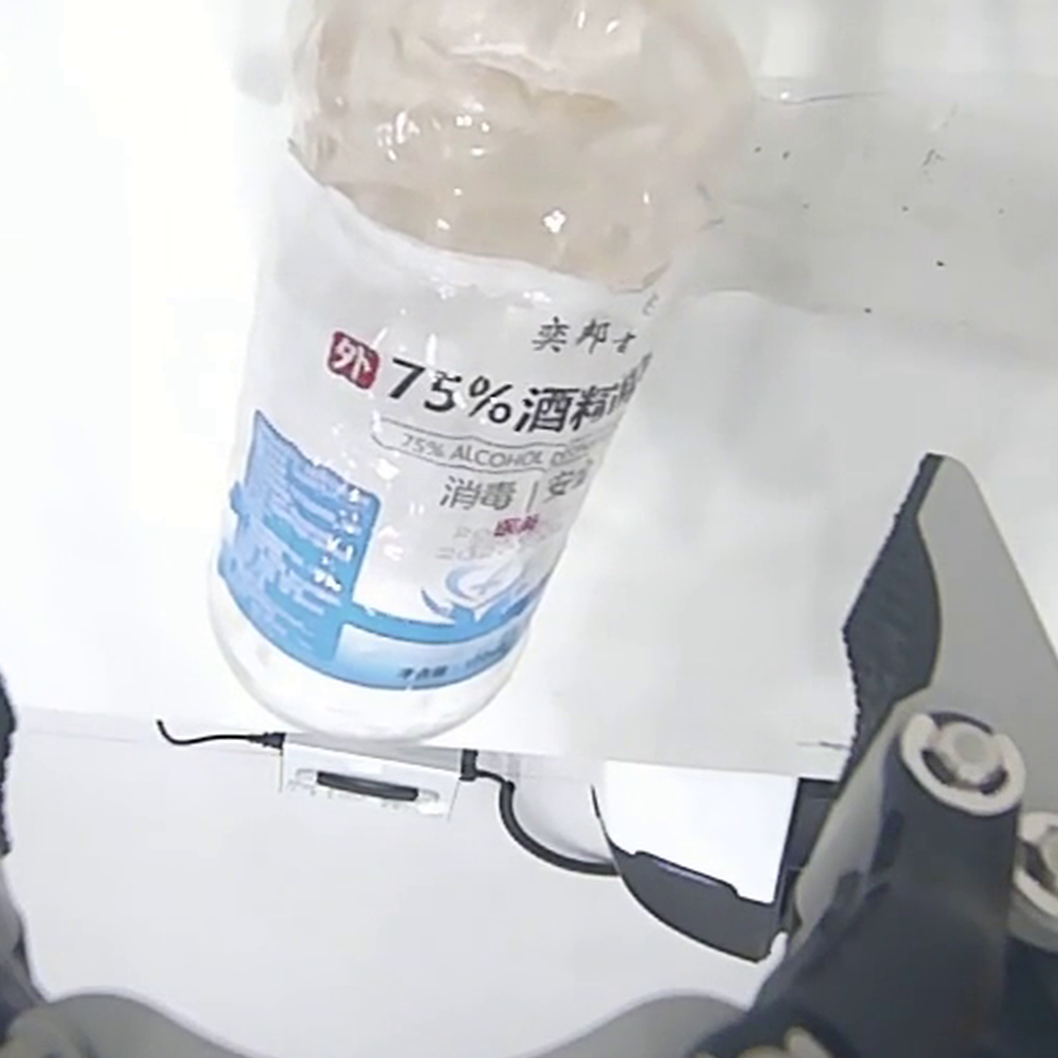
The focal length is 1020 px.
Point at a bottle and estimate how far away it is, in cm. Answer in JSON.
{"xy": [517, 92], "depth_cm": 12.5}
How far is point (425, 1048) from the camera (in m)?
2.08
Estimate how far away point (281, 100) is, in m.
0.18
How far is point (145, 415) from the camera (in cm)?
23.5
